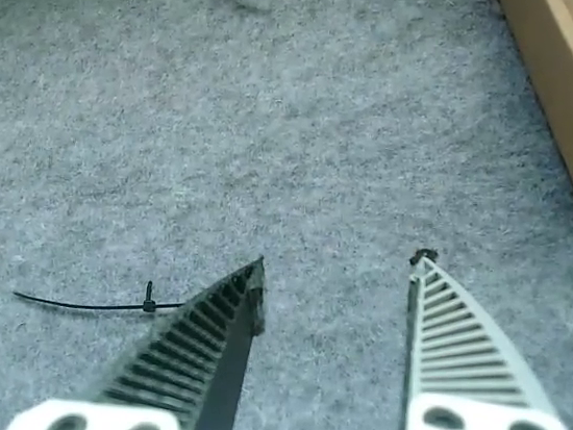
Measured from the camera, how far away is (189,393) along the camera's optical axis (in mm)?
89

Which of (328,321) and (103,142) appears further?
(103,142)

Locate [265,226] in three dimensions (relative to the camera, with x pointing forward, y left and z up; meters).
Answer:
(0.215, 0.010, -0.005)

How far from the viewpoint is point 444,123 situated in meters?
0.212

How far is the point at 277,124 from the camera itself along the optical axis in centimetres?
23.0

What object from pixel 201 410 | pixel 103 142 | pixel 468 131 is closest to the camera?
pixel 201 410

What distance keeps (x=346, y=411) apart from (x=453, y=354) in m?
0.102

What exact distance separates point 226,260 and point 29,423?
5.51 inches

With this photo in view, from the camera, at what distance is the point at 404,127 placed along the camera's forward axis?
0.708 ft

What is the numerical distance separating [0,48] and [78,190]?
0.126 m

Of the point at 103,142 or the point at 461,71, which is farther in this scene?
the point at 103,142

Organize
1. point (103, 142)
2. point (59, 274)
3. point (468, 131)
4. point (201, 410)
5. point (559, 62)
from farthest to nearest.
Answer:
point (103, 142) → point (59, 274) → point (468, 131) → point (559, 62) → point (201, 410)

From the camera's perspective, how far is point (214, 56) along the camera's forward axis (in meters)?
0.252

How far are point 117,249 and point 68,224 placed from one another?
1.30 inches

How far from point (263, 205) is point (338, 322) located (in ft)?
0.205

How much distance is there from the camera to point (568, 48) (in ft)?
0.550

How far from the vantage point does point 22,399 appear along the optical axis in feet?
0.698

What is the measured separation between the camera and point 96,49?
27.3 centimetres

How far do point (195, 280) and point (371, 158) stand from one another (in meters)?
0.097

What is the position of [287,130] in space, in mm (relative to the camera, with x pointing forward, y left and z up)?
(228, 0, 41)

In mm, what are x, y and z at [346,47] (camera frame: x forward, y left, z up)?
(236, -30, 84)

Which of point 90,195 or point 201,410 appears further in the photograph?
point 90,195

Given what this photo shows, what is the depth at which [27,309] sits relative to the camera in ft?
0.744
